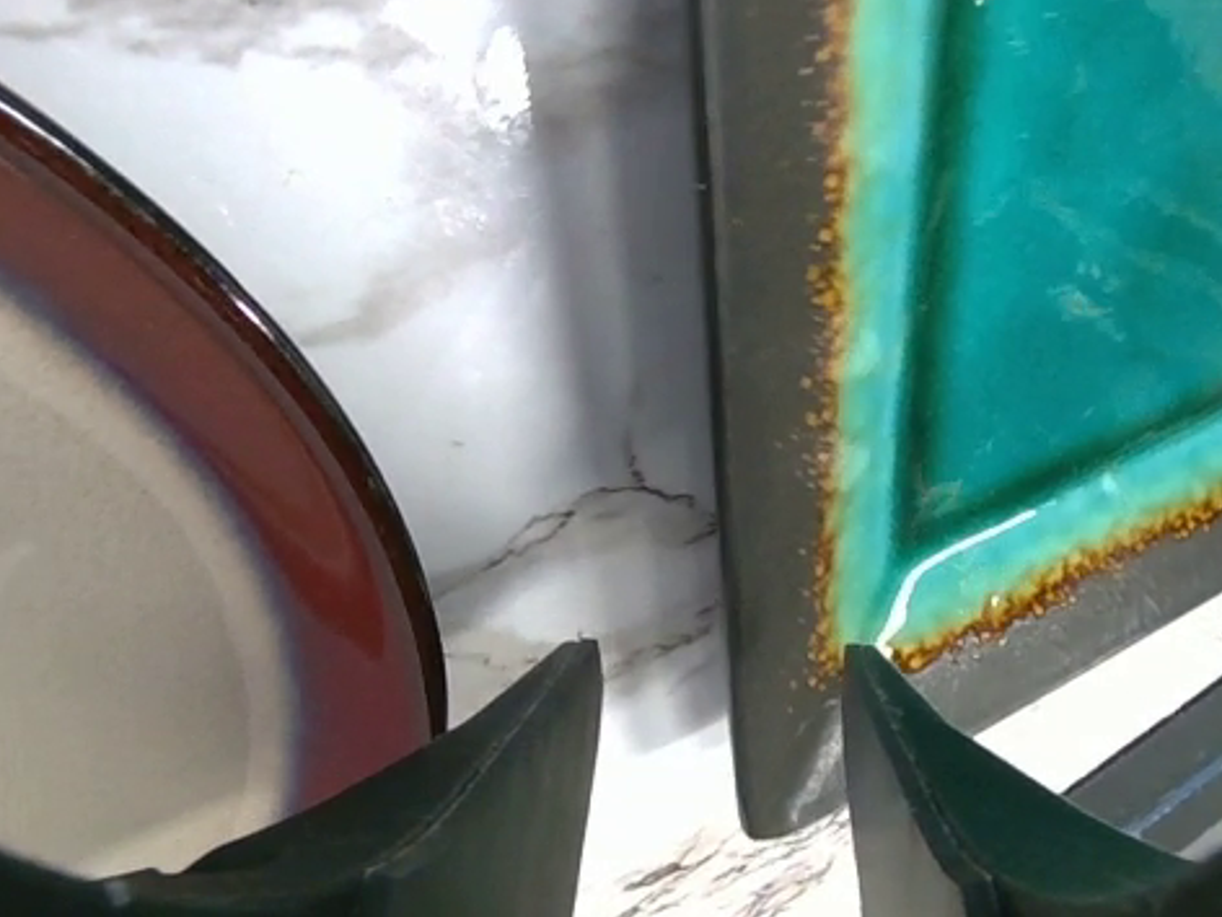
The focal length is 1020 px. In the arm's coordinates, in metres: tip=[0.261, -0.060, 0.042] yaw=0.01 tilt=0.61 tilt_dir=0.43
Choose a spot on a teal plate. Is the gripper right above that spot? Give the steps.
Teal plate: pixel (1122, 211)
Spot straight below the gripper: (630, 565)
Gap right in the image ≈ 0.091 m
Gap up in the image ≈ 0.046 m
Image right, in the arm's axes = (cos(yaw), sin(yaw)) = (cos(0.01), sin(0.01)) = (1.000, 0.010)
Image up, in the arm's axes = (-sin(yaw), cos(yaw)) = (-0.010, 1.000)
Move = gap right × image right + gap up × image up = 0.091 × (1.000, 0.010) + 0.046 × (-0.010, 1.000) = (0.091, 0.047) m
Goal = tip + move = (0.261, -0.060) + (0.091, 0.047) = (0.352, -0.013) m
Length of the move = √(0.091² + 0.047²) = 0.102 m
Lined up (within 0.02 m)? 0.102 ≥ 0.02, so no
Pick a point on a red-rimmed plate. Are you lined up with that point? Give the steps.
Red-rimmed plate: pixel (182, 638)
Spot straight below the gripper: (630, 565)
Gap right in the image ≈ -0.064 m
Gap up in the image ≈ 0.024 m, ignoring height (the point only appears below the landing spot because of the viewpoint)
Image right, in the arm's axes = (cos(yaw), sin(yaw)) = (cos(0.01), sin(0.01)) = (1.000, 0.010)
Image up, in the arm's axes = (-sin(yaw), cos(yaw)) = (-0.010, 1.000)
Move = gap right × image right + gap up × image up = -0.064 × (1.000, 0.010) + 0.024 × (-0.010, 1.000) = (-0.064, 0.023) m
Goal = tip + move = (0.261, -0.060) + (-0.064, 0.023) = (0.197, -0.037) m
Length of the move = √((-0.064)² + 0.023²) = 0.068 m
Lined up (within 0.02 m)? 0.068 ≥ 0.02, so no
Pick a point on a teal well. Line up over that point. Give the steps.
Teal well: pixel (1150, 151)
Spot straight below the gripper: (630, 565)
Gap right in the image ≈ 0.095 m
Gap up in the image ≈ 0.056 m
Image right, in the arm's axes = (cos(yaw), sin(yaw)) = (cos(0.01), sin(0.01)) = (1.000, 0.010)
Image up, in the arm's axes = (-sin(yaw), cos(yaw)) = (-0.010, 1.000)
Move = gap right × image right + gap up × image up = 0.095 × (1.000, 0.010) + 0.056 × (-0.010, 1.000) = (0.094, 0.057) m
Goal = tip + move = (0.261, -0.060) + (0.094, 0.057) = (0.355, -0.003) m
Length of the move = √(0.094² + 0.057²) = 0.110 m
Lined up to begin with (within 0.02 m)? 0.110 ≥ 0.02, so no
